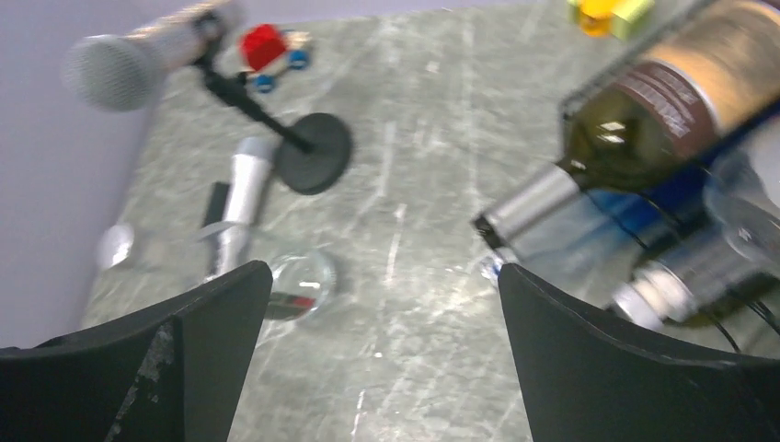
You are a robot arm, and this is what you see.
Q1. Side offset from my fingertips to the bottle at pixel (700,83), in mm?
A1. 178 right

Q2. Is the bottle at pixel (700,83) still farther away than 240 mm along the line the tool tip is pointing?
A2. No

